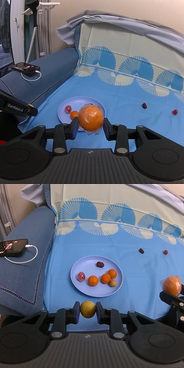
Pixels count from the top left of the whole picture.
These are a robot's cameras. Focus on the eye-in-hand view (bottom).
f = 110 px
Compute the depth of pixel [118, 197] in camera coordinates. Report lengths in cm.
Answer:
57.5 cm
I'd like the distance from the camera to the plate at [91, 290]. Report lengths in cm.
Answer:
37.6 cm
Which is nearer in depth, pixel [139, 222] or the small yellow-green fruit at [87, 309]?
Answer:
the small yellow-green fruit at [87, 309]
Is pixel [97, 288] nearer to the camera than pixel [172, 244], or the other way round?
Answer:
pixel [97, 288]
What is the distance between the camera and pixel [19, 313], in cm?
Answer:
22.4 cm
